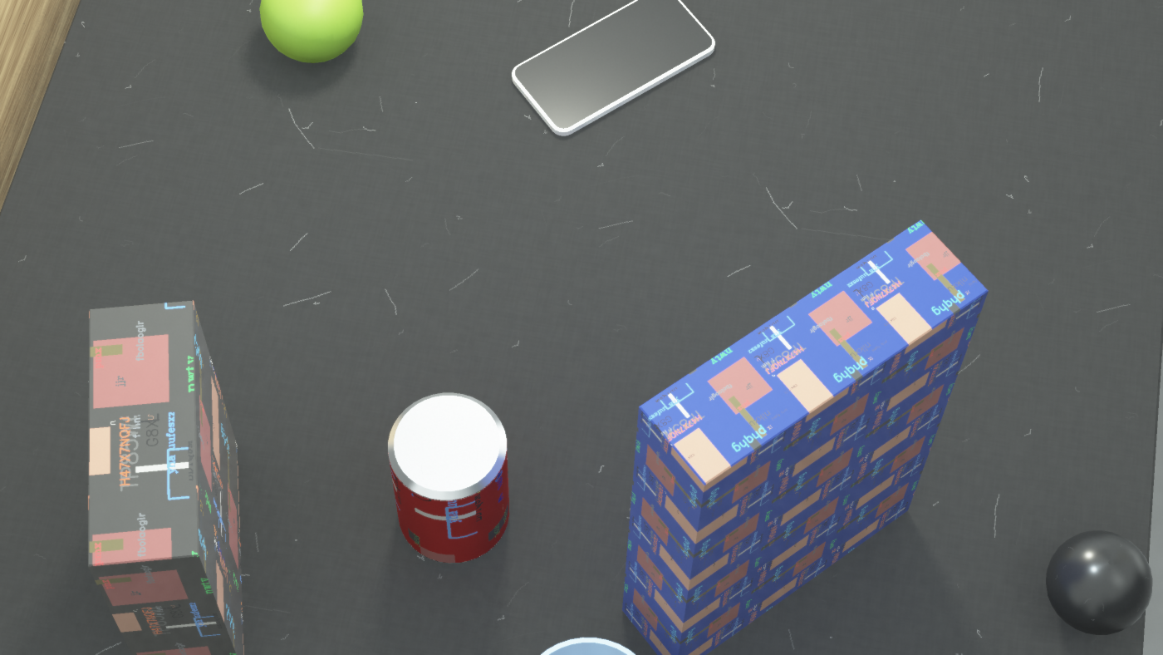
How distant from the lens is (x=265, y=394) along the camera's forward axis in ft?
4.76

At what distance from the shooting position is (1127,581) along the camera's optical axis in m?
1.33

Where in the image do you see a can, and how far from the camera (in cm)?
[450, 477], 130.3 cm

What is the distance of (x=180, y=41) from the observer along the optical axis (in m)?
1.59

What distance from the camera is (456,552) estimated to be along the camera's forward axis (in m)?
1.37

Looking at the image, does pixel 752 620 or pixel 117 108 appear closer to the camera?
pixel 752 620

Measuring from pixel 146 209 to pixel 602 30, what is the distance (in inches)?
14.32

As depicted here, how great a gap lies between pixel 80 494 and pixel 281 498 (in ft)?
0.44

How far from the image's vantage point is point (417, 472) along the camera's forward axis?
130.5 cm

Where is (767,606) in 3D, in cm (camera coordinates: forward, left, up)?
(137.1, -12.0, -18.1)

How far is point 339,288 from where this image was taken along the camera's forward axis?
4.897ft

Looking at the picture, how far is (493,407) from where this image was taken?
57.06 inches

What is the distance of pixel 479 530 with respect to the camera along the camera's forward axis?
1356mm

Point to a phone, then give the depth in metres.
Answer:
(611, 62), 1.579 metres

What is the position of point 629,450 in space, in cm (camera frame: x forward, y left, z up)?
(143.5, -3.2, -8.3)

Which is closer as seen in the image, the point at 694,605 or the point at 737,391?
the point at 737,391

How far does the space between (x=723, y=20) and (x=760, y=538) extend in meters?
0.51

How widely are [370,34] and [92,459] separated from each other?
0.51m

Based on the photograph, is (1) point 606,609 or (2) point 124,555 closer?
(2) point 124,555
